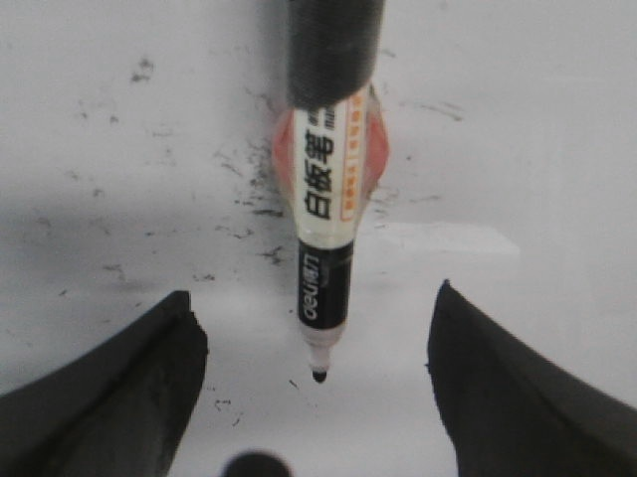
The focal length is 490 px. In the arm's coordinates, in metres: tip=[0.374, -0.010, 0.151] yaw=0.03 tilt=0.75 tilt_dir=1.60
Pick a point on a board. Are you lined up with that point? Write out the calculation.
Board: pixel (518, 149)
Spot straight below the gripper: (314, 370)
Gap right in the picture ≈ 0.052 m
Gap up in the picture ≈ 0.053 m
Picture right, in the arm's axes = (cos(yaw), sin(yaw)) = (cos(0.03), sin(0.03)) = (1.000, 0.030)
Picture up, in the arm's axes = (-sin(yaw), cos(yaw)) = (-0.030, 1.000)
Move = gap right × picture right + gap up × picture up = 0.052 × (1.000, 0.030) + 0.053 × (-0.030, 1.000) = (0.050, 0.055) m
New position = tip + move = (0.374, -0.010) + (0.050, 0.055) = (0.424, 0.045) m
Distance to move = √(0.050² + 0.055²) = 0.074 m
Lined up (within 0.02 m)? 0.074 ≥ 0.02, so no
